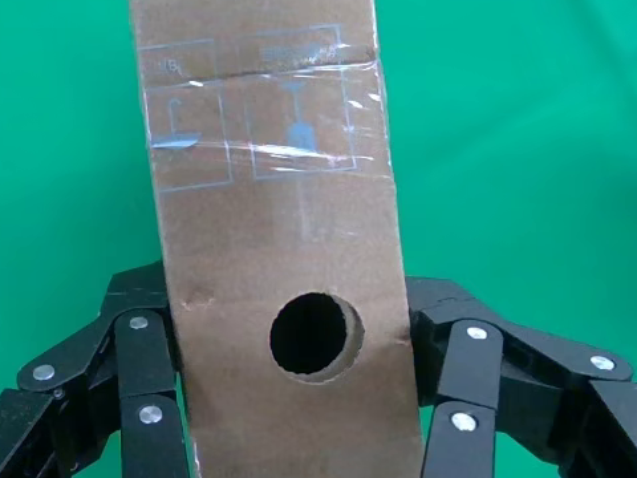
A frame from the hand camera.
**If I drew a straight line from the spot at (534, 124) to the spot at (25, 237), how long would it be?
(A) 38.8cm
(B) 23.1cm**
A

**How far from the camera would you say the spot at (534, 124) is?
(A) 27.5cm
(B) 47.5cm**
B

**Is it the spot at (25, 237) or the spot at (443, 211) that's closer to the camera?
(A) the spot at (25, 237)
(B) the spot at (443, 211)**
A

**camera to the spot at (44, 247) distance pls
(A) 37.4cm
(B) 8.5cm
(C) 17.9cm**
A

**Please report the distance between the lens and the spot at (434, 201).
(A) 45.4cm
(B) 26.8cm**
A

**Range to the spot at (597, 76)?
(A) 79.1cm
(B) 49.0cm**
B

**distance camera the spot at (481, 295)
(A) 21.9cm
(B) 46.8cm**
B

**Could you tell me how far apart the spot at (597, 76) and the spot at (443, 211) really are?
(A) 46.0cm
(B) 16.6cm
(C) 76.5cm
(D) 27.6cm**
B

